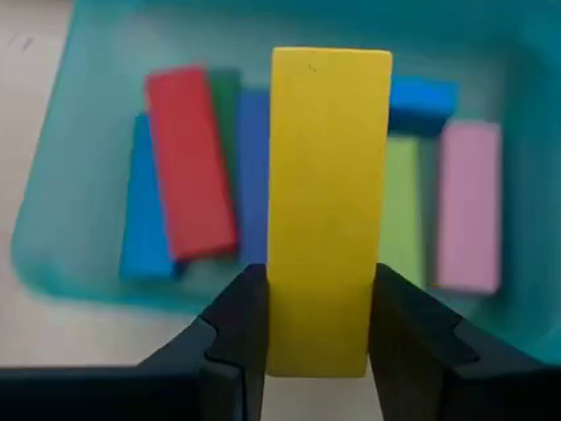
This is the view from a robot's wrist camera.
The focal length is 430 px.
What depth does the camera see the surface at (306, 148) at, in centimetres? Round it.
Roughly 9 centimetres.
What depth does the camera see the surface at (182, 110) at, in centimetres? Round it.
Roughly 17 centimetres.
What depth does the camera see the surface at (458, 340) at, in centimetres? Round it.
Roughly 7 centimetres.
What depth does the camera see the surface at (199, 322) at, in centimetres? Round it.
Roughly 7 centimetres.
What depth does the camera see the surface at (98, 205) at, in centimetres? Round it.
Roughly 18 centimetres.
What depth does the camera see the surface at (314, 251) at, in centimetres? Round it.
Roughly 9 centimetres.
